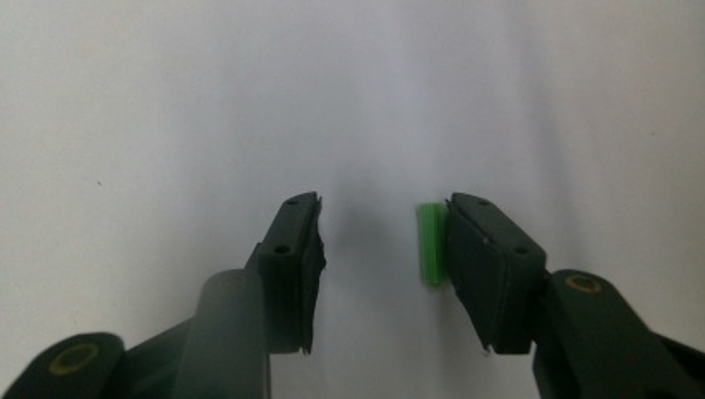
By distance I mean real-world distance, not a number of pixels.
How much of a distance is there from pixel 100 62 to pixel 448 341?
0.488 feet

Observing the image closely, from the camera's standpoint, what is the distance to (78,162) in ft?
0.41

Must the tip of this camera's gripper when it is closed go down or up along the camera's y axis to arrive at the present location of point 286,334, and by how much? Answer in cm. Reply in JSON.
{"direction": "down", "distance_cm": 2.1}

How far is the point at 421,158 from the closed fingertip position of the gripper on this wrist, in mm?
23

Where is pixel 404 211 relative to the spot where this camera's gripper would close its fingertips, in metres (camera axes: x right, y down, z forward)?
(0.008, -0.003, 0.001)

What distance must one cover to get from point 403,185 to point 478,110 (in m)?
0.03

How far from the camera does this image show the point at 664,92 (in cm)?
10.6

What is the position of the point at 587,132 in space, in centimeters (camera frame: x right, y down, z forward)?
(7.1, -2.0, 10.8)

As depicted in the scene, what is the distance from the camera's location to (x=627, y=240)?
0.348ft

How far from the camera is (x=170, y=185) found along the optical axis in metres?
0.12

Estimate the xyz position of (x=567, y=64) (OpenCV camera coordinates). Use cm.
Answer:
(6.6, -4.1, 11.0)

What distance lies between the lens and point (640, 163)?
10.6 cm

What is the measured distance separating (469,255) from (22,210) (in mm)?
149

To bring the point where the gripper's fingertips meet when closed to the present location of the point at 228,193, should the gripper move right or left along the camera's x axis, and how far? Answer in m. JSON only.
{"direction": "left", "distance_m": 0.049}

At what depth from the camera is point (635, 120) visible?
10.7 centimetres

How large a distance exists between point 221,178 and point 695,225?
0.473ft

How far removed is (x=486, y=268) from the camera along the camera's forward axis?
0.07 meters

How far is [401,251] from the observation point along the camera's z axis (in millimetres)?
113

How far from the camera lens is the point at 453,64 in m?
0.11

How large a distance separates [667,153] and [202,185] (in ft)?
0.47

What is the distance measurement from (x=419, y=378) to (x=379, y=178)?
0.06m

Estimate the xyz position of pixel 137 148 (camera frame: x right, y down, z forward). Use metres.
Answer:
(-0.073, -0.017, 0.122)
